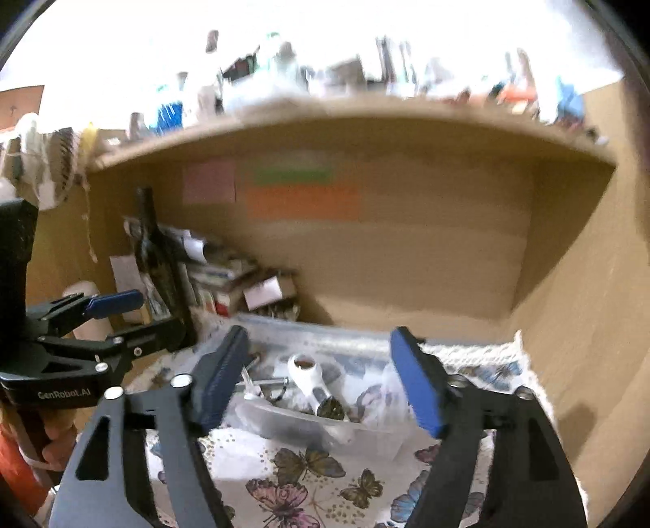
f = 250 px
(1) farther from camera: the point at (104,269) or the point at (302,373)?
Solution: the point at (104,269)
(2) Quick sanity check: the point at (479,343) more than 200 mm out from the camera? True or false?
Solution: true
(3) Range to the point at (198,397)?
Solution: approx. 66 mm
